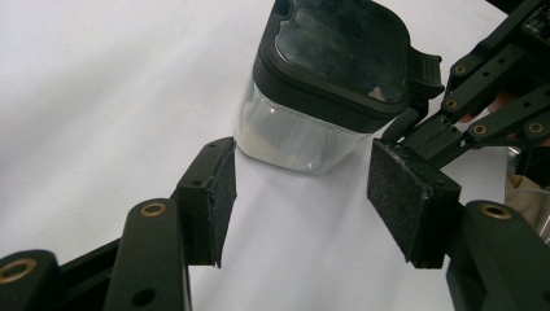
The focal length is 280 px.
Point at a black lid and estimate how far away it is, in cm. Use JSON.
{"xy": [331, 66], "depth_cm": 12.3}
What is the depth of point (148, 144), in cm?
17.6
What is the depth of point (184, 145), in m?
0.183
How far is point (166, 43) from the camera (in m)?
0.212
